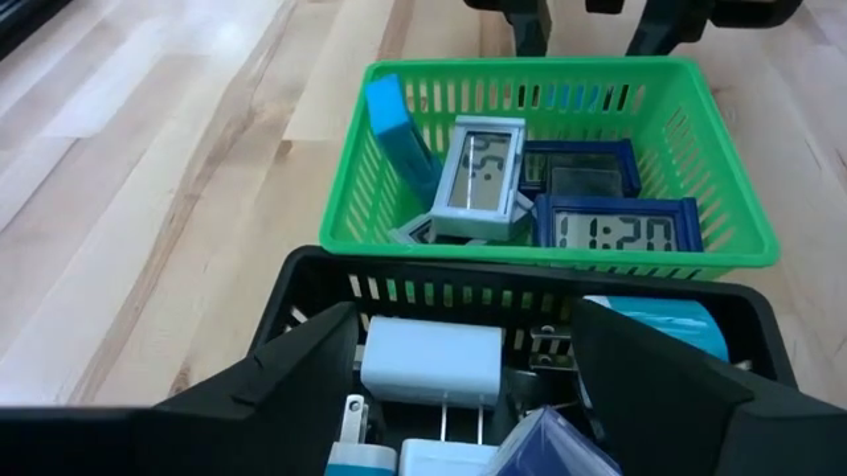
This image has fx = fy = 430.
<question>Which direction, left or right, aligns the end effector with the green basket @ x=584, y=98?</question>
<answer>right</answer>
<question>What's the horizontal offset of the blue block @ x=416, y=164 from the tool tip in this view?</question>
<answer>left 1.5 cm</answer>
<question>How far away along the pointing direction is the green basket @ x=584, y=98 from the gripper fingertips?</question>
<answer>approx. 12.7 cm</answer>
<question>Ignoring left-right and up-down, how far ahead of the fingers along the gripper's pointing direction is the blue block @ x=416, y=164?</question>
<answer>approx. 9.5 cm</answer>
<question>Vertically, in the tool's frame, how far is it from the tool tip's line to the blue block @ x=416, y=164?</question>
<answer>up 2.2 cm</answer>
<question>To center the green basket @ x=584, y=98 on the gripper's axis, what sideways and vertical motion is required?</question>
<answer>right 6.7 cm / up 5.0 cm</answer>
